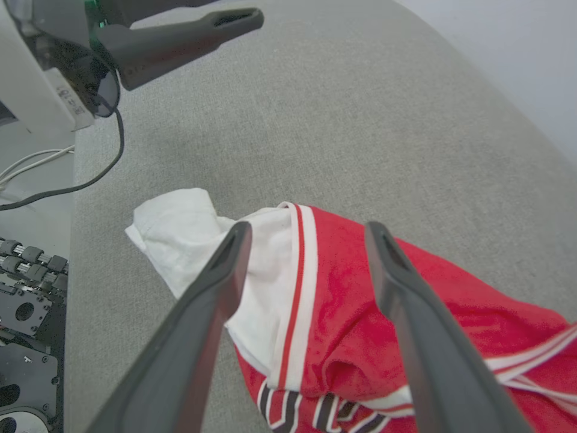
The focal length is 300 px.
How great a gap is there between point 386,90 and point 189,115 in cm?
22.3

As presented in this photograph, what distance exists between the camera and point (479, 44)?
1.823 ft

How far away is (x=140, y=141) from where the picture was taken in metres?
0.30

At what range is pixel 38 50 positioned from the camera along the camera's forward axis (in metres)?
0.12

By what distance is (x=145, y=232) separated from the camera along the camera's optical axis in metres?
0.17

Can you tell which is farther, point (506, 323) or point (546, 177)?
point (546, 177)

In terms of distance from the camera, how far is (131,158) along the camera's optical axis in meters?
0.29

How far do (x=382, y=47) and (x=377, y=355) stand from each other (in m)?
0.39

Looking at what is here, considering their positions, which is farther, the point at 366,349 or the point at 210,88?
the point at 210,88

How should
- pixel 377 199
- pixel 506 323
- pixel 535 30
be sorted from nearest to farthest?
pixel 506 323 → pixel 377 199 → pixel 535 30

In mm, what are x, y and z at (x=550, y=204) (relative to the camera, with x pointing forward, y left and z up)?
(258, -250, 12)

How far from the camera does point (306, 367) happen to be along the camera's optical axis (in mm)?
151

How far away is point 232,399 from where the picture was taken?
0.18m

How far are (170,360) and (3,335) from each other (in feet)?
1.64

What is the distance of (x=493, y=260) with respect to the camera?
0.727 ft

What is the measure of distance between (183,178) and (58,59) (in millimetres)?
145

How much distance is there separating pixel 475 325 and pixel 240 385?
14.8 centimetres

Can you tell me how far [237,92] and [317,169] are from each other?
5.43 inches

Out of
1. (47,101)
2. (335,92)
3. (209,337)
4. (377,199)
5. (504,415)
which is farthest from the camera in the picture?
(335,92)

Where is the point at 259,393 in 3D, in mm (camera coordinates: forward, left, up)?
(163, 16, -98)

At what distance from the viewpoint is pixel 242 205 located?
24.8 centimetres

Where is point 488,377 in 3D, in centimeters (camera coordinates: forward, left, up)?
(5.5, -4.0, -3.2)
